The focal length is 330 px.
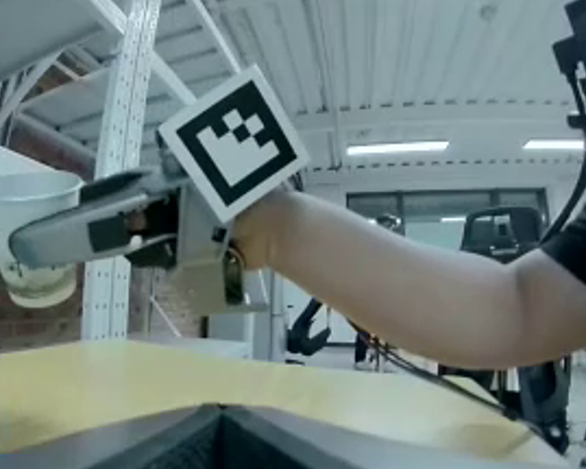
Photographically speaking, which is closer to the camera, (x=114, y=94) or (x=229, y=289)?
(x=229, y=289)

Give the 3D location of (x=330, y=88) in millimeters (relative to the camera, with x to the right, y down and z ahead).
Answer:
(413, -1504, 3289)

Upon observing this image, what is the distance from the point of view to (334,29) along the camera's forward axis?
2475 mm

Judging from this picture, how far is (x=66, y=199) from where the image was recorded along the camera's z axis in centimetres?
18.4

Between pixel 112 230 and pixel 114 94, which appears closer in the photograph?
pixel 112 230

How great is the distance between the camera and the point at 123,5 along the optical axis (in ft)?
2.431

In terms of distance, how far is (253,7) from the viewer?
2202 millimetres

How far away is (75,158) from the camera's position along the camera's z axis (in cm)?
119.9

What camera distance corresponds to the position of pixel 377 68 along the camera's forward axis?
2994 millimetres

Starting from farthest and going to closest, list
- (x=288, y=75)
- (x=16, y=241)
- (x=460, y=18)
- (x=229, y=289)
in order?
(x=288, y=75), (x=460, y=18), (x=229, y=289), (x=16, y=241)

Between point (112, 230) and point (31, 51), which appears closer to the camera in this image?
point (112, 230)

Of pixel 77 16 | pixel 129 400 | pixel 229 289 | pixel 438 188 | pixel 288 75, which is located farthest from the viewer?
pixel 438 188

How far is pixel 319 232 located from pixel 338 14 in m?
2.709

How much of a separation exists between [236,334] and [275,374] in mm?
2035

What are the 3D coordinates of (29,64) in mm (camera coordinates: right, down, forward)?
(-696, -483, 660)

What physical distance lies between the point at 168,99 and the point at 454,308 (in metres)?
0.979

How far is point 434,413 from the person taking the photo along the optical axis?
1.015 ft

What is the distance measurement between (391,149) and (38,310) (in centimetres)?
388.8

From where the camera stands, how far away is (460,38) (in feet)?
8.313

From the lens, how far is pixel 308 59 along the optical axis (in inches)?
112.88

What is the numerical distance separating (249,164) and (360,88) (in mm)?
3559

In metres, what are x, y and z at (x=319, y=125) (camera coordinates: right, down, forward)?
(0.329, -1.285, 3.830)

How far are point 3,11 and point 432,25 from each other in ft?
9.439
